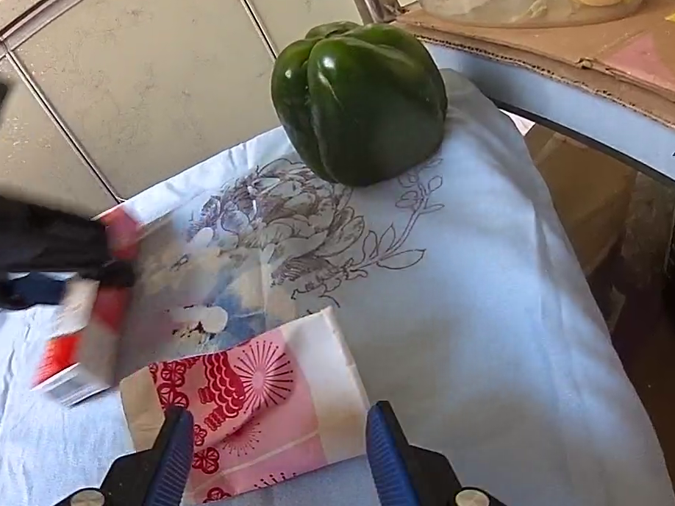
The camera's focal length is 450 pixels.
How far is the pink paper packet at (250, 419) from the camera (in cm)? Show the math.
Actual span ≈ 5.0 cm
Endpoints: (229, 349), (271, 485)
Span in the image = √((271 − 229)² + (485 − 349)²) = 142 px
Distance from the camera = focal length × actual span ÷ span in the image = 450 × 5.0 ÷ 142 = 15.8 cm
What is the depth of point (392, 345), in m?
0.170
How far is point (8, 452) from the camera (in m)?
0.230
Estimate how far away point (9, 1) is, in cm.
53.3
